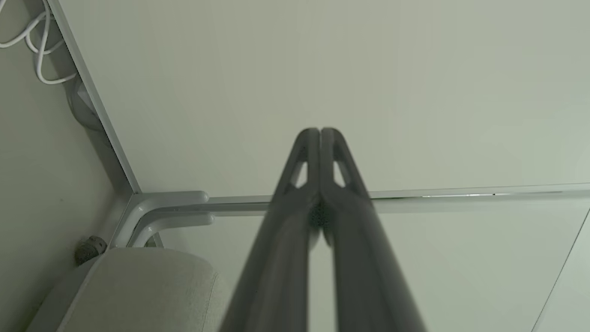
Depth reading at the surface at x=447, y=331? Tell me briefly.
About 1339 mm.
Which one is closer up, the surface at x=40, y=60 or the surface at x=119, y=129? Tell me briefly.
The surface at x=40, y=60 is nearer.
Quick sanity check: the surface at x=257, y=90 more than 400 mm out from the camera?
Yes
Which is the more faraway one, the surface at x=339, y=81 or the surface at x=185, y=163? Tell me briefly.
It would be the surface at x=185, y=163.
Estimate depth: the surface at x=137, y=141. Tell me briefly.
Depth: 859 mm.
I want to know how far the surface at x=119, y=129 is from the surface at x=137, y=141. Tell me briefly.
About 45 mm, straight-line.
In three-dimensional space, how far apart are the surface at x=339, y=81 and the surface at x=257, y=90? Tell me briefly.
Best guess: 169 mm.
